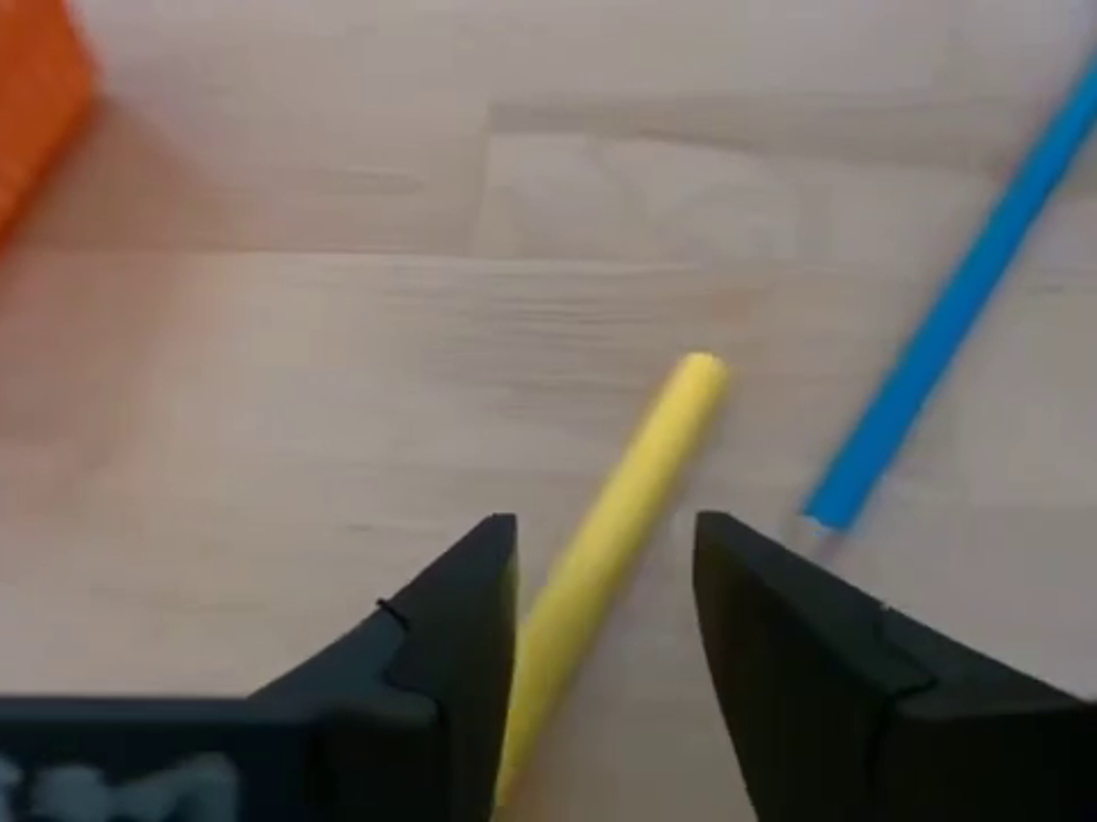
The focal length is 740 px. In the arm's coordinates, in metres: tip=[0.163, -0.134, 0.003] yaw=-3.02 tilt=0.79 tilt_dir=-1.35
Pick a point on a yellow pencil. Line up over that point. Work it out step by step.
Yellow pencil: at (614, 525)
Spot straight below the gripper: (606, 567)
Gap right in the picture ≈ 0.002 m
Gap up in the picture ≈ 0.008 m
Picture right, in the arm's axes = (cos(yaw), sin(yaw)) = (cos(-3.02), sin(-3.02)) = (-0.993, -0.121)
Picture up, in the arm's axes = (-sin(yaw), cos(yaw)) = (0.121, -0.993)
Move = gap right × picture right + gap up × picture up = 0.002 × (-0.993, -0.121) + 0.008 × (0.121, -0.993) = (-0.001, -0.008) m
New position = tip + move = (0.163, -0.134) + (-0.001, -0.008) = (0.162, -0.142) m
Length of the move = √((-0.001)² + (-0.008)²) = 0.008 m
Already lined up (within 0.02 m)? 0.008 < 0.02, so yes
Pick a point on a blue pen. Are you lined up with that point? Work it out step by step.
Blue pen: at (988, 259)
Spot straight below the gripper: (606, 567)
Gap right in the picture ≈ 0.079 m
Gap up in the picture ≈ 0.061 m
Picture right, in the arm's axes = (cos(yaw), sin(yaw)) = (cos(-3.02), sin(-3.02)) = (-0.993, -0.121)
Picture up, in the arm's axes = (-sin(yaw), cos(yaw)) = (0.121, -0.993)
Move = gap right × picture right + gap up × picture up = 0.079 × (-0.993, -0.121) + 0.061 × (0.121, -0.993) = (-0.071, -0.070) m
New position = tip + move = (0.163, -0.134) + (-0.071, -0.070) = (0.092, -0.204) m
Length of the move = √((-0.071)² + (-0.070)²) = 0.100 m
Lined up (within 0.02 m)? 0.100 ≥ 0.02, so no
